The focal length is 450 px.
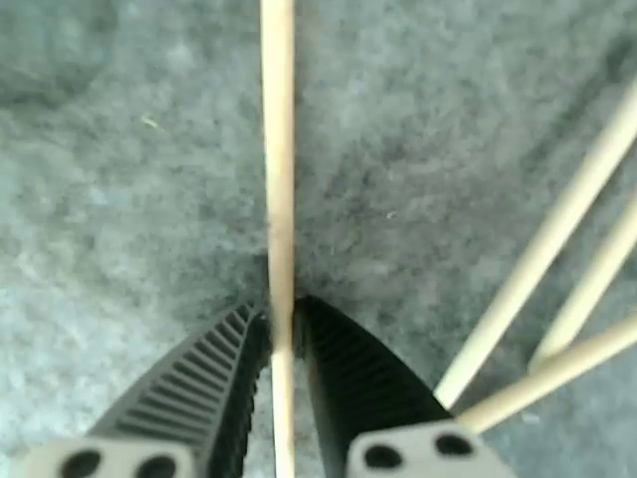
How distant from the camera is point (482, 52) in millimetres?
101

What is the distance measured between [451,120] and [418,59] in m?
0.017

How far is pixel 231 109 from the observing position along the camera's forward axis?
101 mm

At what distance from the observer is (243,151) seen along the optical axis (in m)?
0.106

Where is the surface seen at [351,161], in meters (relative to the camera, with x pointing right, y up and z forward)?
(0.010, 0.018, 0.111)

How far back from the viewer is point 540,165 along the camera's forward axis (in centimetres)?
11.7

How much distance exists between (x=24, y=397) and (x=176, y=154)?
0.096m

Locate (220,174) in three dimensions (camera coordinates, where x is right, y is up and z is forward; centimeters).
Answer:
(-2.2, 1.5, 10.9)

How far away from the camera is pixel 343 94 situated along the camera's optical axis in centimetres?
10.2

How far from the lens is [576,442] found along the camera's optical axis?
0.569 feet

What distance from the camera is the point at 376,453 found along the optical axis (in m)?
0.074

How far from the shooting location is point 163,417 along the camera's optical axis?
0.277 ft

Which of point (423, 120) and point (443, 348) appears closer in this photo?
point (423, 120)

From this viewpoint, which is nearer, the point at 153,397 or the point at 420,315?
the point at 153,397

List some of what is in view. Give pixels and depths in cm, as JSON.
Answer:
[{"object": "single chopstick", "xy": [276, 148], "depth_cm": 10.2}]

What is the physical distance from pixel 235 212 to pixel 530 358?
0.361ft

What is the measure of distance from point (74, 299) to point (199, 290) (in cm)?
3.3
